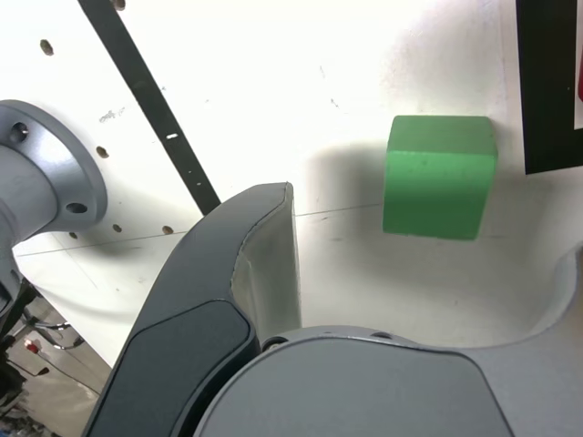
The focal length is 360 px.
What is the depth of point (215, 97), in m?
0.191
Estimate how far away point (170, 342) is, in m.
0.068
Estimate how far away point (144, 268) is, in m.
0.306
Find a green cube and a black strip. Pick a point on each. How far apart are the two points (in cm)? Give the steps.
Green cube: pixel (439, 177), depth ≈ 13.6 cm
Black strip: pixel (149, 101), depth ≈ 20.6 cm
Difference in the image plane ≈ 14.8 cm
Depth difference = 20.6 - 13.6 = 7.0 cm
Straight-line distance = sqrt(difference in the image plane^2 + depth difference^2) = sqrt(14.8^2 + 7.0^2) = 16.4 cm
